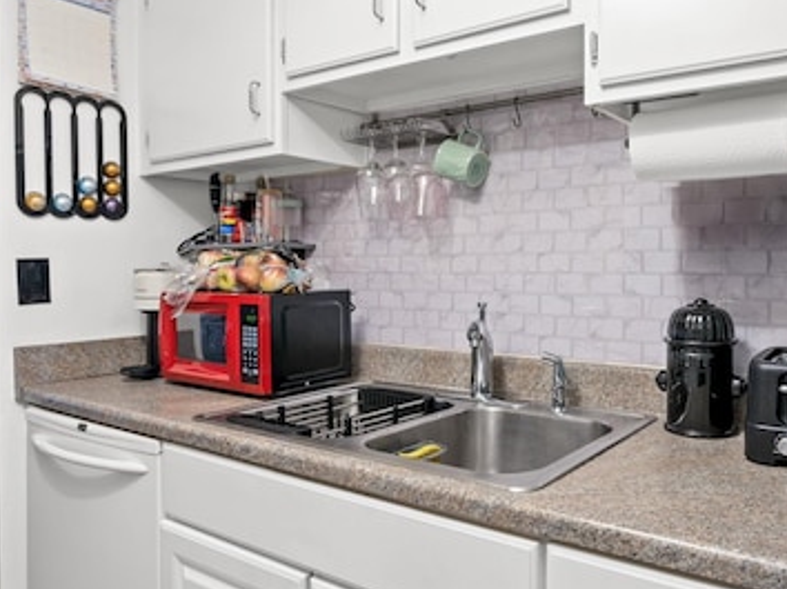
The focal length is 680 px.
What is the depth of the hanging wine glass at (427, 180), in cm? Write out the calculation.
Edges: (424, 131), (424, 219)
Actual span ≈ 24.2 cm
Apparent span = 219 - 131 = 88 px
Distance from the camera = focal length · actual span / apparent span = 680 · 24.2 / 88 = 187.0 cm
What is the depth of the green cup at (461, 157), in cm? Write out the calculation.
Edges: (432, 161), (490, 161)
Actual span ≈ 15.0 cm
Apparent span = 490 - 432 = 58 px
Distance from the camera = focal length · actual span / apparent span = 680 · 15.0 / 58 = 175.9 cm
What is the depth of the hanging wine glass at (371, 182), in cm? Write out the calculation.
Edges: (373, 137), (370, 218)
Actual span ≈ 23.3 cm
Apparent span = √((373 - 370)² + (218 - 137)²) = 81 px
Distance from the camera = focal length · actual span / apparent span = 680 · 23.3 / 81 = 195.6 cm
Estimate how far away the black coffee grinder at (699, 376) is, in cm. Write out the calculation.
Edges: (689, 302), (713, 438)
Actual span ≈ 26.4 cm
Apparent span = √((713 - 689)² + (438 - 302)²) = 138 px
Distance from the camera = focal length · actual span / apparent span = 680 · 26.4 / 138 = 130.1 cm
